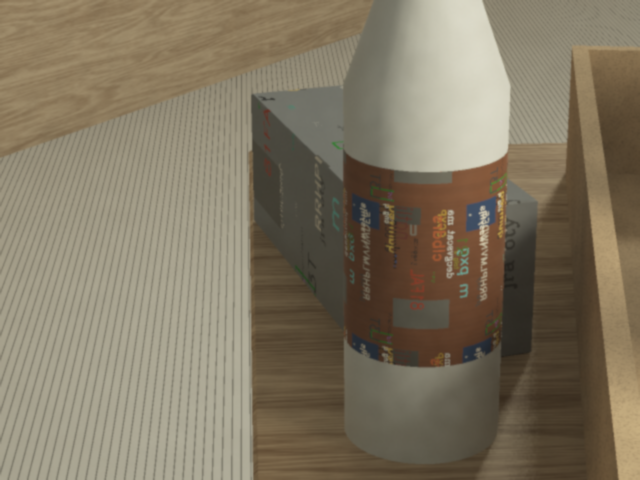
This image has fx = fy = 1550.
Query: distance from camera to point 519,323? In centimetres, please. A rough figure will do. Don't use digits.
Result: sixty-six centimetres
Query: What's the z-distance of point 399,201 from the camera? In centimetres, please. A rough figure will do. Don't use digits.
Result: fifty-four centimetres
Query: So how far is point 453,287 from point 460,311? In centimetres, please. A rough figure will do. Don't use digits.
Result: one centimetre
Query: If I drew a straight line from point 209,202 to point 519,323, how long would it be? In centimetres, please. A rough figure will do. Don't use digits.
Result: two hundred sixty-seven centimetres
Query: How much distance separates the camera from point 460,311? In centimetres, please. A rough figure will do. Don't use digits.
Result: fifty-six centimetres
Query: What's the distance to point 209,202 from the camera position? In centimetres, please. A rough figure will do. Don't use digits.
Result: three hundred thirty-one centimetres
